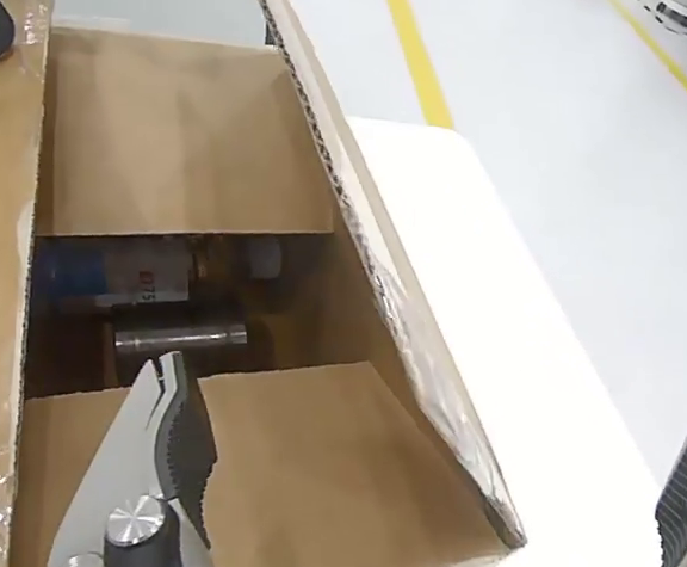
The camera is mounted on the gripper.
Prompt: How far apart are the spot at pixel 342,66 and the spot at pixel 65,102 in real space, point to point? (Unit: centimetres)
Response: About 161.4 centimetres, straight-line.

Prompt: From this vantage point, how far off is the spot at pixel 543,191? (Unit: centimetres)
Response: 159.4 centimetres from the camera.

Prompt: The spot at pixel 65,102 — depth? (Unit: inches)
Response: Estimated at 11.9 inches.

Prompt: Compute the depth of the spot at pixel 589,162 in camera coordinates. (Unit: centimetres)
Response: Close to 174.4 centimetres.

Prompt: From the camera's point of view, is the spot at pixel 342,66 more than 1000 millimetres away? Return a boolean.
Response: true

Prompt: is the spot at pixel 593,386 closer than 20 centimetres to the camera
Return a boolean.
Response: false

